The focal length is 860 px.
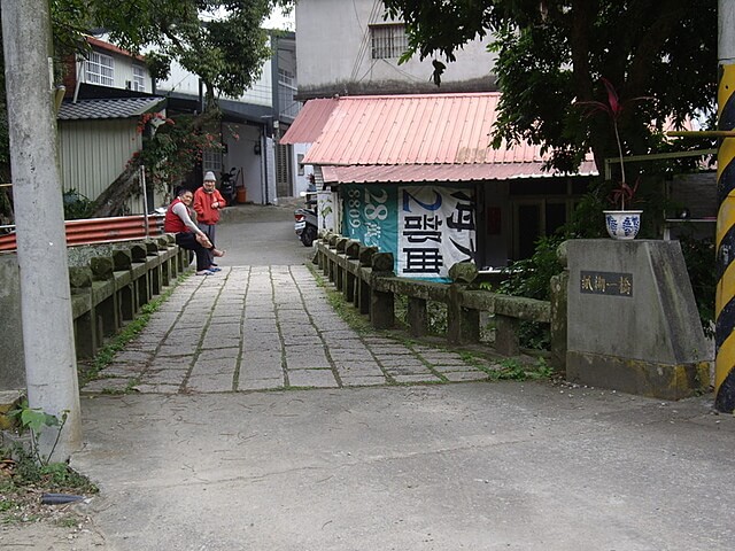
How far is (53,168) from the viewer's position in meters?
4.71

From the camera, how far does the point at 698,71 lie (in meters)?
9.53

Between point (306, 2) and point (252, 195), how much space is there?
1526cm

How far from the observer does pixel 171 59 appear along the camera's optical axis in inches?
950

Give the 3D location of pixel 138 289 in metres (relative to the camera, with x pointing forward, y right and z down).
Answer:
(10.96, -2.93, 0.18)

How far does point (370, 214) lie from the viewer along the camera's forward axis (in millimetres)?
17812

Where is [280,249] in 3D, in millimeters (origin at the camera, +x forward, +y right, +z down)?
(22344, -2257, -673)

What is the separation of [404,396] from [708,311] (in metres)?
3.43

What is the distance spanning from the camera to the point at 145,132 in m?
20.1

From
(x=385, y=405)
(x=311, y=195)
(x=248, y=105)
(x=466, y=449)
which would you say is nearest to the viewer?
(x=466, y=449)

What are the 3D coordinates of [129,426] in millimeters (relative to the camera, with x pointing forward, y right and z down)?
(5598, -1554, 985)

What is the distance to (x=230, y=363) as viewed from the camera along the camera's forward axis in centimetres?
754

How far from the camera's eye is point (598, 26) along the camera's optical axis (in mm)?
9500

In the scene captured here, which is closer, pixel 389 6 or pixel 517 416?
pixel 517 416

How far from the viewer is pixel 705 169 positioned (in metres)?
11.0

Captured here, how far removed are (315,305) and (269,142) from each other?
24.3 meters

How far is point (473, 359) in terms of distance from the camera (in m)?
7.61

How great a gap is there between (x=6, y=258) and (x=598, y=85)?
673 centimetres

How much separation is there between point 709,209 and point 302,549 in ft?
26.6

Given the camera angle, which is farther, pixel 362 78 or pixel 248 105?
pixel 248 105

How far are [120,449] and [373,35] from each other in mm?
16411

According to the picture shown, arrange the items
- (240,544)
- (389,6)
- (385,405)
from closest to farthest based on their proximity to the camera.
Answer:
1. (240,544)
2. (385,405)
3. (389,6)

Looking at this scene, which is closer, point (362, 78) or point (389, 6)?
point (389, 6)
